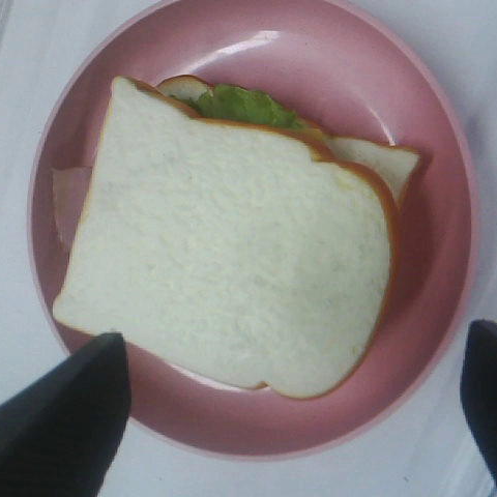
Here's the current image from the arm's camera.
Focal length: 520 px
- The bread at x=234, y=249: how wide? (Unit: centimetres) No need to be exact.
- Approximately 12 centimeters
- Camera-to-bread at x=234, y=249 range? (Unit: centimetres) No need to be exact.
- Approximately 20 centimeters
